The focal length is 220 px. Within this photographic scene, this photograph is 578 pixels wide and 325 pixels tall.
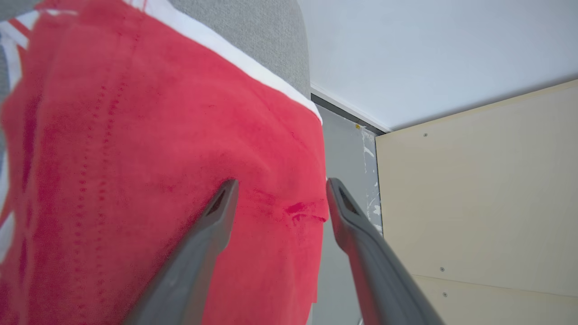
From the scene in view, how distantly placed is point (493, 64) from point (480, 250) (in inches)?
19.71

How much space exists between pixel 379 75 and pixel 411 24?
6.39 inches

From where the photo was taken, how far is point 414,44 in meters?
0.520

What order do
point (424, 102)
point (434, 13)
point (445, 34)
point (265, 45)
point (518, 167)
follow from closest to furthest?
point (265, 45) < point (434, 13) < point (445, 34) < point (518, 167) < point (424, 102)

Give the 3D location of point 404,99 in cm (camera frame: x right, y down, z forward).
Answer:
(38.7, -26.9, 72.7)

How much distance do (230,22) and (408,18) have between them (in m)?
0.459

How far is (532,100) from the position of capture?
0.575 metres

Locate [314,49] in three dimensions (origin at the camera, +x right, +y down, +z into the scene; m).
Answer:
(0.063, -0.323, 0.543)

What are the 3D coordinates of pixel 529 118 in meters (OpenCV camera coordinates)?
(0.659, -0.167, 0.566)

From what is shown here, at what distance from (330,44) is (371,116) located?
0.391 m

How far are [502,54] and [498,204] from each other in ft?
1.278

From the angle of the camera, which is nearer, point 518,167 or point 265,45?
point 265,45

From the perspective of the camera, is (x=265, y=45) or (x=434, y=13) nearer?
(x=265, y=45)

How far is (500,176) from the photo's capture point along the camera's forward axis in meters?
0.591

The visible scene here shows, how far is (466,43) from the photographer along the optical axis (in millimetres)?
507

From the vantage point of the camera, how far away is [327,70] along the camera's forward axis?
61.2 cm

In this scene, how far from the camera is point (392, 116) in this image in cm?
84.1

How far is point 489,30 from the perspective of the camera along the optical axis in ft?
1.531

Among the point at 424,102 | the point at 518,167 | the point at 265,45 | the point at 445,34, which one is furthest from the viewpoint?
the point at 424,102

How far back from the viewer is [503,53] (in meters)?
0.509

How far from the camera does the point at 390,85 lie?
2.187ft

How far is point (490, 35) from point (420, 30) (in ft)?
0.554
